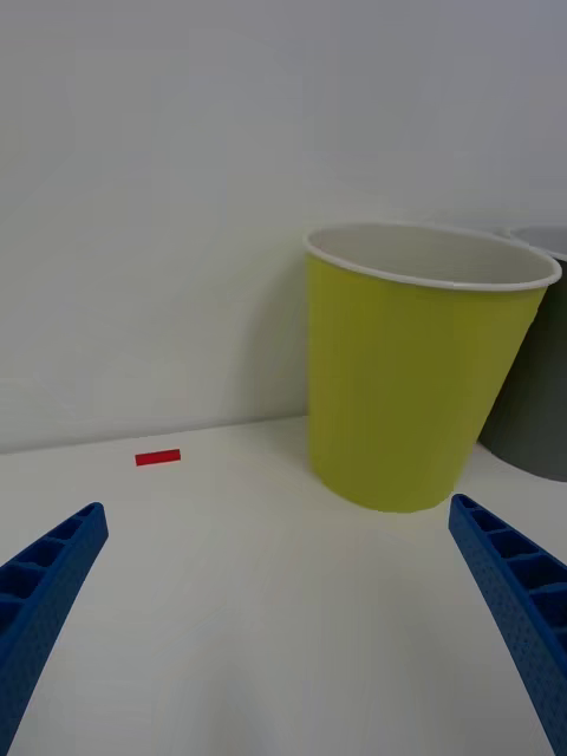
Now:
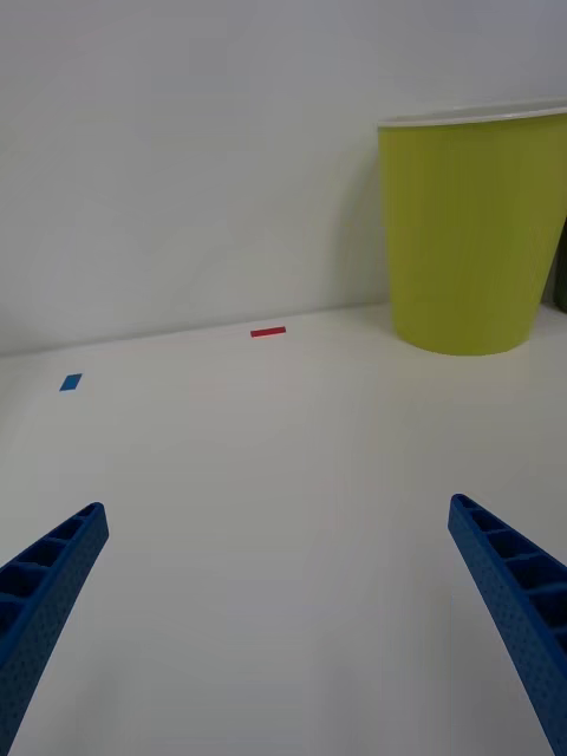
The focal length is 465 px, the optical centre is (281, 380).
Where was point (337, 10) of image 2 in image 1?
[263, 100]
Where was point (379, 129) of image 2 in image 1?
[311, 256]
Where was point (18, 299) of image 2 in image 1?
out of view
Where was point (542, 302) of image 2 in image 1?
hidden
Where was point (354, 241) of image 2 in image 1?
[267, 353]
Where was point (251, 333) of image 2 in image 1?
[135, 458]
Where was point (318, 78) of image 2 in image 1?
[236, 173]
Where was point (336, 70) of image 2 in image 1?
[258, 167]
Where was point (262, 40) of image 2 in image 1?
[168, 120]
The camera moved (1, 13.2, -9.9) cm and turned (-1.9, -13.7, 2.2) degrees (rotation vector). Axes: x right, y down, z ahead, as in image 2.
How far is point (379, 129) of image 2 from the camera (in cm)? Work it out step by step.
Same point in image 1: (311, 256)
Lens distortion: small
With the camera's turn undone = (311, 256) rotated by (1.9, 13.7, -2.2) degrees = (422, 230)
Shift in y = 230 - 129 = 101 px
Pixels from centre = 230 - 380 = -150 px
Depth = (focal length * move down - pixels from centre * move ahead) / shift = (465 * 13.2 - (-150) * (-9.9)) / 101 = (6138 - 1485) / 101 = 4653 / 101 = 46.1 cm
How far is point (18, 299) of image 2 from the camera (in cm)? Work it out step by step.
Same point in image 1: out of view, so can't triangulate
Depth by eye ≈ 58.9 cm
